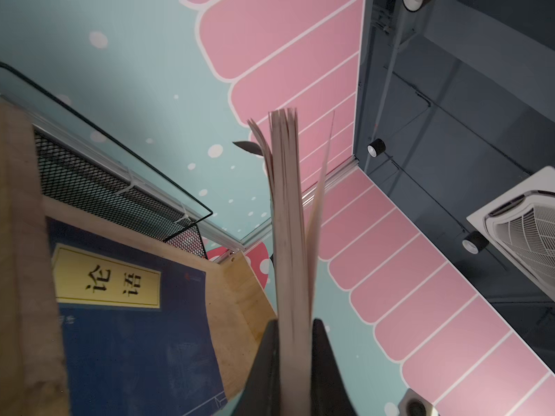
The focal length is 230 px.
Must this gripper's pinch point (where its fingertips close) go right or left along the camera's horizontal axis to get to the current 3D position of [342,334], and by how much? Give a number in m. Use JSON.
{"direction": "right", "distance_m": 0.186}

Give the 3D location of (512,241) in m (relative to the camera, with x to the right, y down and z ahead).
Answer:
(1.938, 0.255, 1.778)

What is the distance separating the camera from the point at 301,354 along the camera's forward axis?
0.073 m

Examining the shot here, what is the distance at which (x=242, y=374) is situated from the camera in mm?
319

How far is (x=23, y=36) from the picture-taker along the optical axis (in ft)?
0.780

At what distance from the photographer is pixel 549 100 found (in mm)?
1304

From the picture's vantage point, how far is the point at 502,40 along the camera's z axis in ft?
4.464

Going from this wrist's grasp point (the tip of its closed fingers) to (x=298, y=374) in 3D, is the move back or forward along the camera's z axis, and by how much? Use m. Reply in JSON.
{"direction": "back", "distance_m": 0.024}

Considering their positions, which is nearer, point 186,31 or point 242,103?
point 186,31

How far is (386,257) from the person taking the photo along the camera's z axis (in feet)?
2.343

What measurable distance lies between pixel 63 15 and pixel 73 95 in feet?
0.257

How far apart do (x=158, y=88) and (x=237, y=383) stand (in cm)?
38.0

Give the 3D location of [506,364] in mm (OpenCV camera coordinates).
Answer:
(589, 375, 564)

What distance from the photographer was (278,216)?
0.087 metres

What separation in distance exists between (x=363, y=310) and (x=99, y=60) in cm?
75.7

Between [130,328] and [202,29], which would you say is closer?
[130,328]

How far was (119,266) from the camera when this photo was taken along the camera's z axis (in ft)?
0.603

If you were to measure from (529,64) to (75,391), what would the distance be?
2.242 m

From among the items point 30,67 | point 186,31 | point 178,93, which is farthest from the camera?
point 178,93

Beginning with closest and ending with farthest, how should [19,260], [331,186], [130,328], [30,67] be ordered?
1. [19,260]
2. [130,328]
3. [30,67]
4. [331,186]

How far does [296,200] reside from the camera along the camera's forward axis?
86 millimetres

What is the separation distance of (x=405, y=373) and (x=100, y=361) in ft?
2.370

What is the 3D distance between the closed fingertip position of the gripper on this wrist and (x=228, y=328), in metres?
0.308

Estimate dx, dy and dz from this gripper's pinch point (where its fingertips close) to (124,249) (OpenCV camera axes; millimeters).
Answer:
(-124, -19, 95)

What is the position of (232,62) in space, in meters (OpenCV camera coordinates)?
(-0.069, -0.215, 0.367)

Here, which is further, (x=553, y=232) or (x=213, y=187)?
(x=553, y=232)

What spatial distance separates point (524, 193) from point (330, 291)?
1786mm
